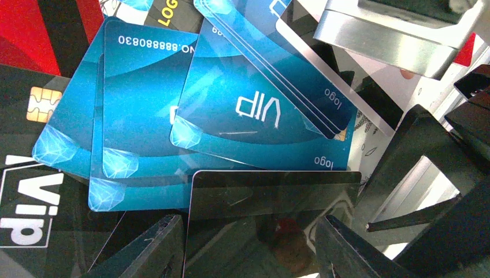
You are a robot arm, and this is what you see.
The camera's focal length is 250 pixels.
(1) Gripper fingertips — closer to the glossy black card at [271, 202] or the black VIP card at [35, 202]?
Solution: the glossy black card
